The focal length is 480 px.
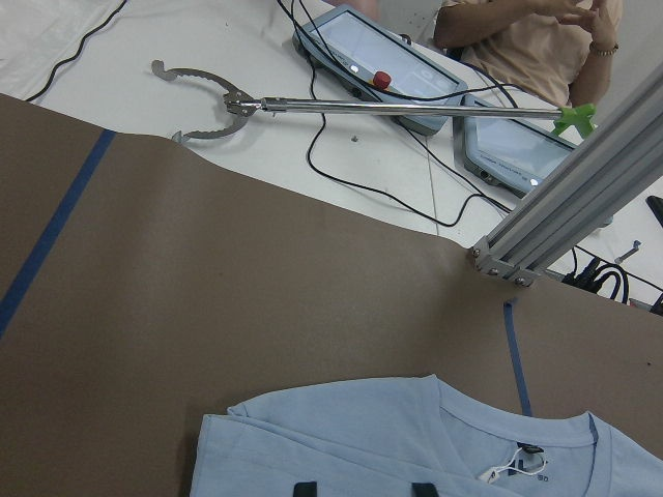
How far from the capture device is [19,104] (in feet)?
1.289

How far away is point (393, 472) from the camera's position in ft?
1.083

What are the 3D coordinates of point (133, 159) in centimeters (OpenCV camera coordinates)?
(-16.7, -7.7, 40.4)

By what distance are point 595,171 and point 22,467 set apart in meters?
0.433

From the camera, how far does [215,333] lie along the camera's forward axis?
0.340m

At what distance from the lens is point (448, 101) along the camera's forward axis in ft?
2.837

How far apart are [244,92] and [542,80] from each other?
98.8 cm

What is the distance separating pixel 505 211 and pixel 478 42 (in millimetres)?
834

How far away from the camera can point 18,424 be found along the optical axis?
262 millimetres

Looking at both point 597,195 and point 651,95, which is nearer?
point 651,95

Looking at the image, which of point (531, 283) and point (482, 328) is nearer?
point (482, 328)

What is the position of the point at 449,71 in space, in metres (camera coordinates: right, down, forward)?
(0.230, -0.353, 0.948)

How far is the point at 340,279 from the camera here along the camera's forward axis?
416 millimetres

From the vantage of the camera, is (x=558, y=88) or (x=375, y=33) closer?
(x=375, y=33)

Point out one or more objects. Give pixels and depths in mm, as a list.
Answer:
- neck label (530, 456): 383 mm

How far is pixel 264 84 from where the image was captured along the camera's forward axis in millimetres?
732

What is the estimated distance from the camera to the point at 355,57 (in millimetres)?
846

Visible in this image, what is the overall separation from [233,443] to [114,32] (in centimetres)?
60.8
